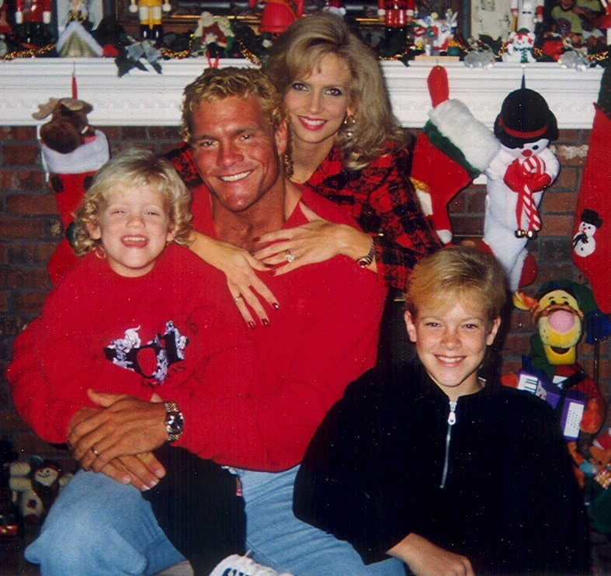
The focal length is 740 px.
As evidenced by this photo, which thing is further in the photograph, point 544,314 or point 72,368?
point 544,314

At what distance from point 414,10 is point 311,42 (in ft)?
3.08

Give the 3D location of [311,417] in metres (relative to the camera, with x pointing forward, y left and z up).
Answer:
(1.68, -0.01, -0.29)

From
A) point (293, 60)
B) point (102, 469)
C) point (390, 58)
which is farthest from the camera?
point (390, 58)

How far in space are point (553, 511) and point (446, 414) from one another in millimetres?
292

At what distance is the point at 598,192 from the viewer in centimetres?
261

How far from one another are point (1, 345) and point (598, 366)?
2246 millimetres

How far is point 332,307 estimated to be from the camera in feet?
5.73

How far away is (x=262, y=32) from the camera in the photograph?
2449mm

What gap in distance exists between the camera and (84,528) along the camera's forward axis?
1.49 m

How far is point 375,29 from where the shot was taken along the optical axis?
2703 millimetres

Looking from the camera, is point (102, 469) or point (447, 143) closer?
point (102, 469)

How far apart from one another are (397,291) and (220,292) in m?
1.00

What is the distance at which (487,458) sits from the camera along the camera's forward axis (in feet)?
5.16

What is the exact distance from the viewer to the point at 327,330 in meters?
1.73

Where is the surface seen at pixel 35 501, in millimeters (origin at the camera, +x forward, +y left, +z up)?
(2607, 950, -752)

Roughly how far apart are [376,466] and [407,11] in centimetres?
161

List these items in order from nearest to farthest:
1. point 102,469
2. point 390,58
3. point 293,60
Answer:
1. point 102,469
2. point 293,60
3. point 390,58

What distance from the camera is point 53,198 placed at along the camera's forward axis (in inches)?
106

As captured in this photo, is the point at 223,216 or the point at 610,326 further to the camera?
the point at 610,326

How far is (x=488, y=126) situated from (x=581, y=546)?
1599mm

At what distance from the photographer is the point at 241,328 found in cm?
171

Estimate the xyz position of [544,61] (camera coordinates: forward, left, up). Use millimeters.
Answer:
(2604, -839, 794)
